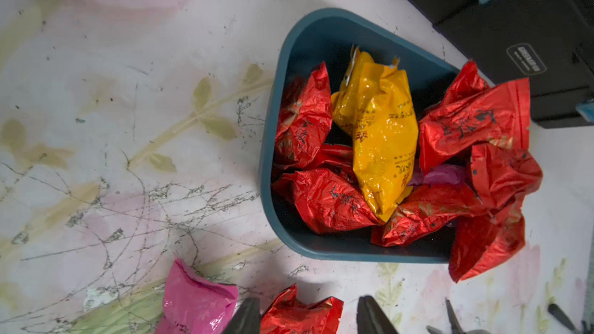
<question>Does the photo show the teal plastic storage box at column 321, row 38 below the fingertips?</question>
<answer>no</answer>
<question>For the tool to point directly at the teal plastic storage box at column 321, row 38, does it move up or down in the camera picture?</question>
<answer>up</answer>
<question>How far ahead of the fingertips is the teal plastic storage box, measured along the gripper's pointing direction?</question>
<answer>14.6 cm</answer>
